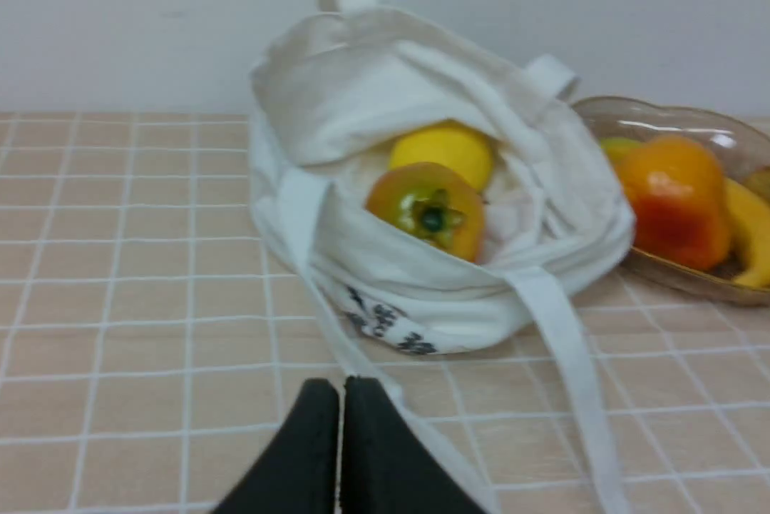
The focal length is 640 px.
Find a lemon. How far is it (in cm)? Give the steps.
Pixel: (445, 143)
Endpoints: (397, 138), (493, 163)
Size in pixels = sqrt((493 - 397)^2 + (163 - 138)^2) = 99 px
Actual size: about 6.9 cm
Distance = focal length * actual size / size in pixels = 640 * 6.9 / 99 = 44.6 cm
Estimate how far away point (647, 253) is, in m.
0.397
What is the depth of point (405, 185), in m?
0.374
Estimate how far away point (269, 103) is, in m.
0.422
